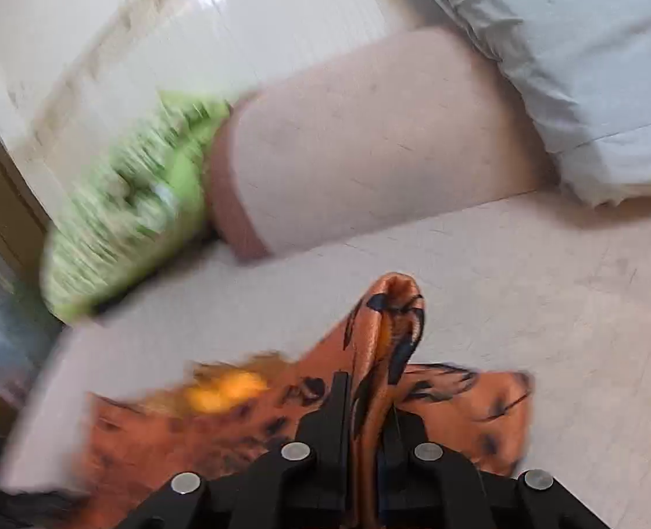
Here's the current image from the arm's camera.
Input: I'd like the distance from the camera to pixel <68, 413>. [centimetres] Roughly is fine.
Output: Around 45cm.
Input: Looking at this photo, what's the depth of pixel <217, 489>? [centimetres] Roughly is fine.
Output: Around 6cm.
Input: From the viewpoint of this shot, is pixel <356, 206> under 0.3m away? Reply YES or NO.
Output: NO.
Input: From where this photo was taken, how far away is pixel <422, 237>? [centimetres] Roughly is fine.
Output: Around 41cm.
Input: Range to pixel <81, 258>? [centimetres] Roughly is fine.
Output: Around 49cm.
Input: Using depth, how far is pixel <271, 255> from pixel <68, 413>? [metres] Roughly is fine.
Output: Around 0.45m.
